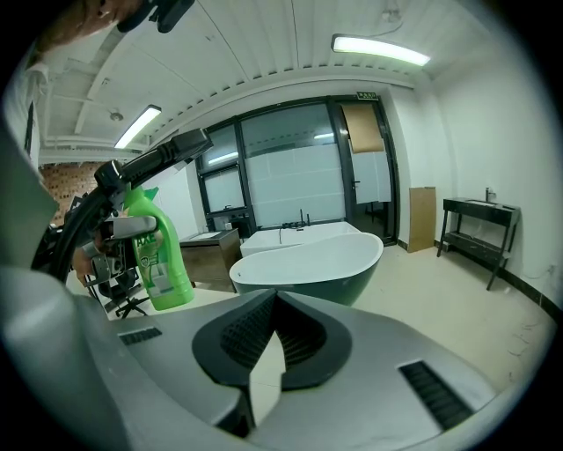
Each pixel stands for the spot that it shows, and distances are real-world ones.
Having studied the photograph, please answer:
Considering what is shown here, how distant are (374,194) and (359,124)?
3.555ft

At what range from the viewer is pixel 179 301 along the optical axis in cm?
15.8

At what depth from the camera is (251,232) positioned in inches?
85.13

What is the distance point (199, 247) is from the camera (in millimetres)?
1349

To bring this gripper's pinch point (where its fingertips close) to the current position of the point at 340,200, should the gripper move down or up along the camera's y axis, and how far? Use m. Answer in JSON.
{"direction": "up", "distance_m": 0.408}

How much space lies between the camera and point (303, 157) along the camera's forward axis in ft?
5.973

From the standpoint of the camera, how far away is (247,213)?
6.853 feet

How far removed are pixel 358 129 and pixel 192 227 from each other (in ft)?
10.043

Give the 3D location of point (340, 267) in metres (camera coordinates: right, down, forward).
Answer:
(0.583, 0.410, 1.141)

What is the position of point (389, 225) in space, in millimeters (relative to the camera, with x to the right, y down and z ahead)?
(1838, 21, 1823)

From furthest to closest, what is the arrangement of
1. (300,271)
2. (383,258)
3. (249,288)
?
(383,258) > (300,271) > (249,288)

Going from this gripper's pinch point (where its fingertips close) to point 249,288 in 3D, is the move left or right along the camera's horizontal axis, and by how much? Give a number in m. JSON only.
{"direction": "left", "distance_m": 0.197}

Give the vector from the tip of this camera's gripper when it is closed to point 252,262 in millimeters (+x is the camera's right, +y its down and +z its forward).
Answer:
(-257, 322, 1145)

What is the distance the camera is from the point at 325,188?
6.118ft

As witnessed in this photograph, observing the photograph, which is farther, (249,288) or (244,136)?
(244,136)

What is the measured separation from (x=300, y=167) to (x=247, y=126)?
3.722 feet

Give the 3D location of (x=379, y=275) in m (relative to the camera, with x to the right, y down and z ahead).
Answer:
(1.185, 0.606, 1.275)

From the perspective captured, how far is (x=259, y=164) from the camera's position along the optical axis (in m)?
1.944

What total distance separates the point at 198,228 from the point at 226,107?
6.520 feet

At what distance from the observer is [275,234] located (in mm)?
1878

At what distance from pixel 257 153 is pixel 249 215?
994 millimetres

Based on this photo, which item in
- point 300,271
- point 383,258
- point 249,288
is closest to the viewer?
point 249,288

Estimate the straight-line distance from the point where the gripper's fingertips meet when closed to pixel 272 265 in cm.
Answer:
122.9

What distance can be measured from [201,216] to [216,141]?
135.2 centimetres

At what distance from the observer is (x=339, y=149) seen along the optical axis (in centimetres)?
166.6

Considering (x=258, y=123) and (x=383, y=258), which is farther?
(x=258, y=123)

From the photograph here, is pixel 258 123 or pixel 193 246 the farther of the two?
pixel 258 123
